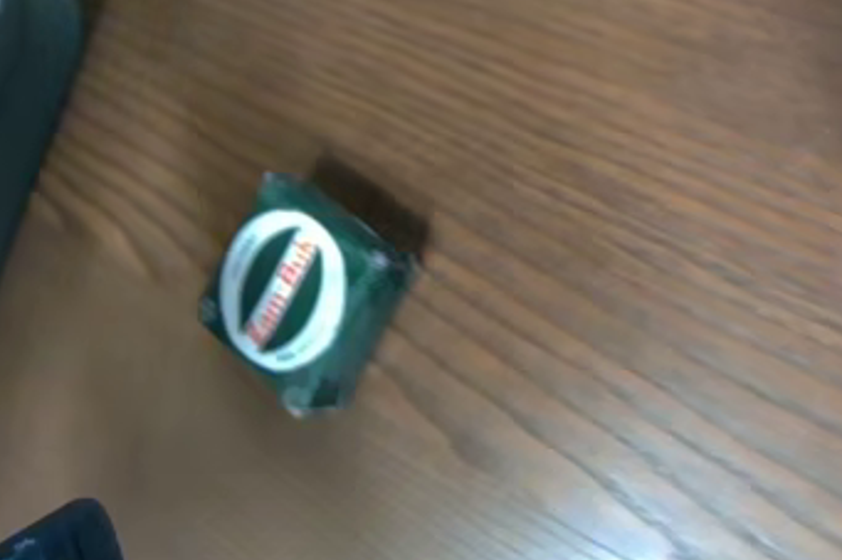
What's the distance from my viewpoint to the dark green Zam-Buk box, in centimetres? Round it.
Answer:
27 centimeters
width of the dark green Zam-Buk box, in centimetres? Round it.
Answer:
6 centimeters
